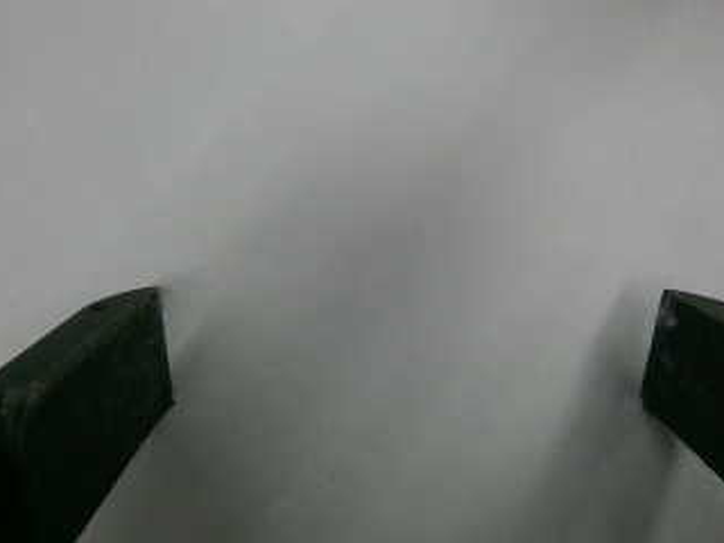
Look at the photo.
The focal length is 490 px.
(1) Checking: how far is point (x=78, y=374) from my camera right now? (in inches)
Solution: 2.4in
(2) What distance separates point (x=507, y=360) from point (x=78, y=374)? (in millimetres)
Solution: 75mm
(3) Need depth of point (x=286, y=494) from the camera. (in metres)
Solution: 0.090m
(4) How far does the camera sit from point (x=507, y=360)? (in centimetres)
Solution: 9.8cm
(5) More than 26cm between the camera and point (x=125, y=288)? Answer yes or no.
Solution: No
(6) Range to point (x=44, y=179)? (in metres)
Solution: 0.112m
